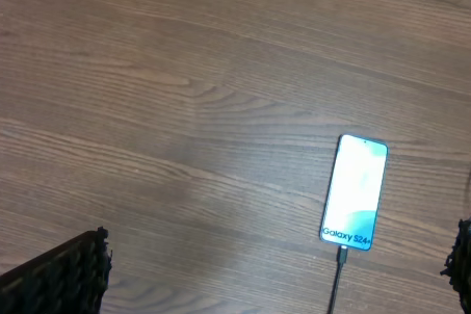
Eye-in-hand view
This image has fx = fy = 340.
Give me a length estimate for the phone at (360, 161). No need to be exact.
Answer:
16 cm.
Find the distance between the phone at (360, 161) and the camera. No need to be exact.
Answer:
50 cm.
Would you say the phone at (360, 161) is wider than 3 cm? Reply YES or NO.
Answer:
YES.
